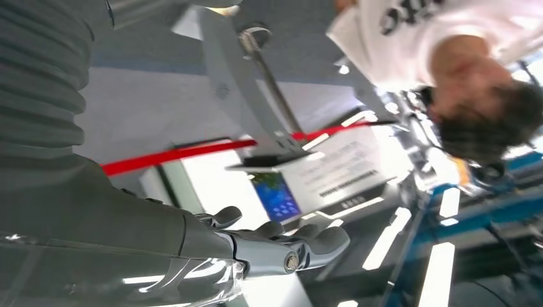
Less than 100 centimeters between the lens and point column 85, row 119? no
